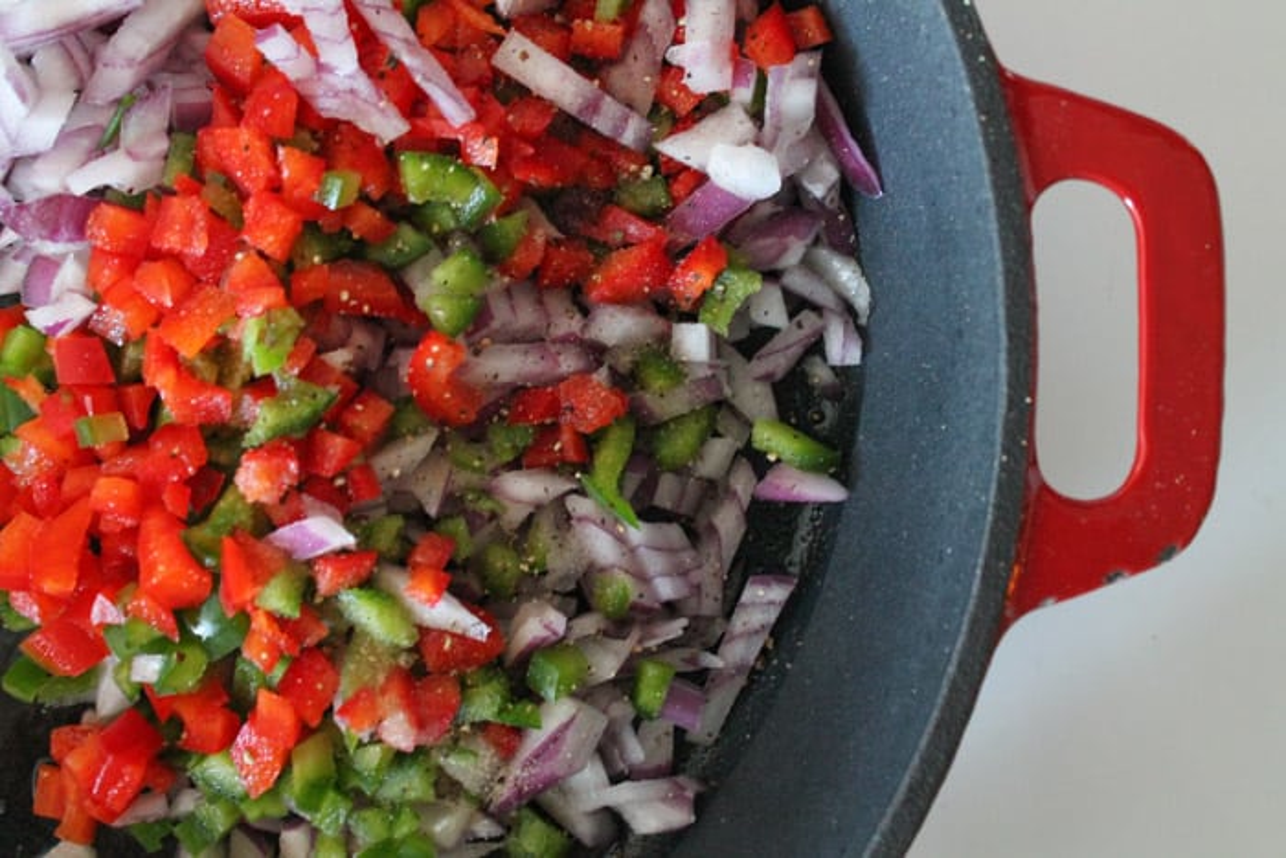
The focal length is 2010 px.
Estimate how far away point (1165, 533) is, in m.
0.271
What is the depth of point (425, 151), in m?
0.283
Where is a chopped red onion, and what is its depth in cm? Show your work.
Position in the image: (741, 647)
Edges: (699, 743), (774, 575)
Apparent span = √((774 − 699)² + (743 − 575)²) = 184 px
Actual span ≈ 2.8 cm
Distance from the camera = focal length × actual span / apparent span = 2010 × 2.8 / 184 = 30.6 cm
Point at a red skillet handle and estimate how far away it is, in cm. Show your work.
Position in the image: (1161, 342)
Edges: (1123, 574), (1134, 116)
Apparent span = √((1134 − 1123)² + (574 − 116)²) = 458 px
Actual span ≈ 6.2 cm
Distance from the camera = focal length × actual span / apparent span = 2010 × 6.2 / 458 = 27.2 cm
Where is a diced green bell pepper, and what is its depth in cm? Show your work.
Position in the image: (612, 469)
Edges: (612, 513), (614, 421)
Apparent span = √((614 − 612)² + (513 − 421)²) = 92 px
Actual span ≈ 1.3 cm
Distance from the camera = focal length × actual span / apparent span = 2010 × 1.3 / 92 = 28.4 cm
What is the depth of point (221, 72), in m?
0.282
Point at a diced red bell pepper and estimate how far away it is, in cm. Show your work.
Position in the image: (265, 743)
Edges: (250, 796), (280, 695)
Apparent span = √((280 − 250)² + (796 − 695)²) = 105 px
Actual span ≈ 1.5 cm
Distance from the camera = focal length × actual span / apparent span = 2010 × 1.5 / 105 = 28.7 cm
